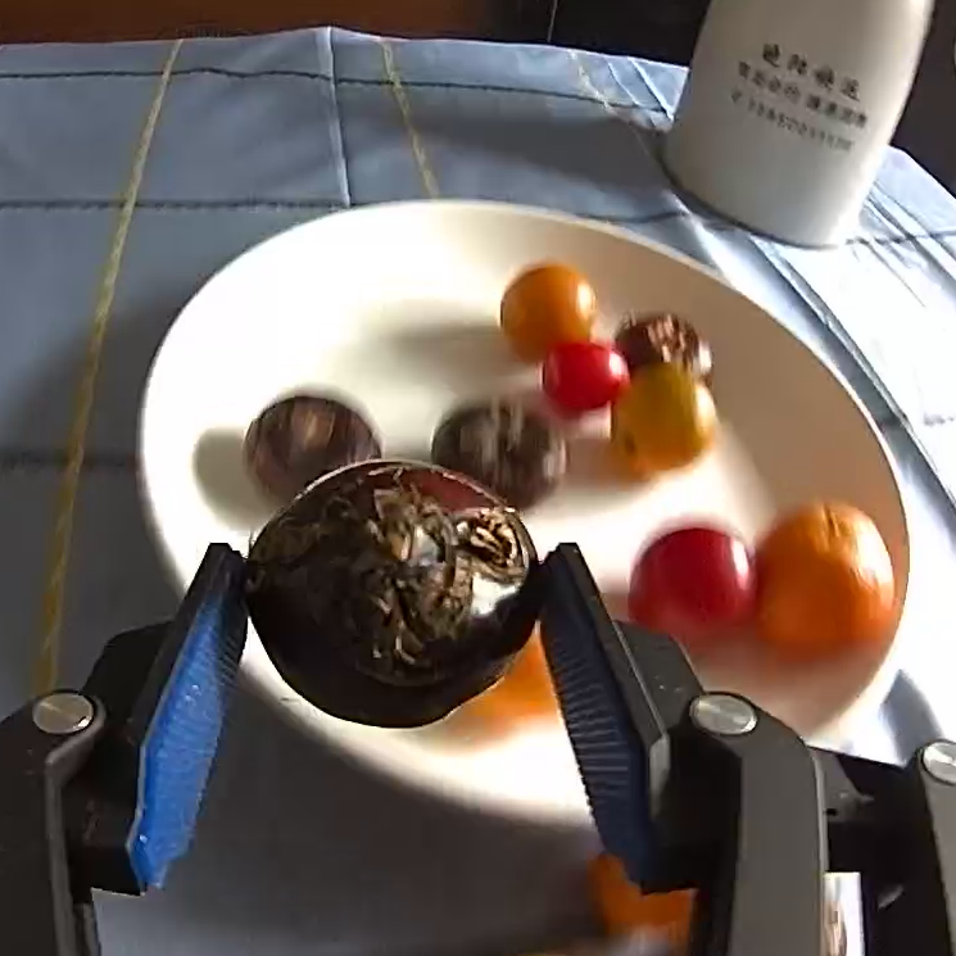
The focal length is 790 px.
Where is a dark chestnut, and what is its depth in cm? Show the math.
Pixel: (306, 436)
Edges: (248, 465), (358, 413)
Apparent span = √((358 - 248)² + (465 - 413)²) = 122 px
True span ≈ 3.7 cm
Distance from the camera = focal length × true span / apparent span = 790 × 3.7 / 122 = 24.0 cm
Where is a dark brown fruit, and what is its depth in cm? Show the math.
Pixel: (498, 443)
Edges: (448, 415), (561, 478)
Apparent span = √((561 - 448)² + (478 - 415)²) = 129 px
True span ≈ 4.0 cm
Distance from the camera = focal length × true span / apparent span = 790 × 4.0 / 129 = 24.5 cm
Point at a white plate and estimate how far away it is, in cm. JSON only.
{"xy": [376, 304], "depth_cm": 31.0}
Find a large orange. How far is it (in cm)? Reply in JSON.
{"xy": [825, 570], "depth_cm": 19.3}
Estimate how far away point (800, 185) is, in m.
0.416
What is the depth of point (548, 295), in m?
0.285
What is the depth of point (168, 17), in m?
1.027
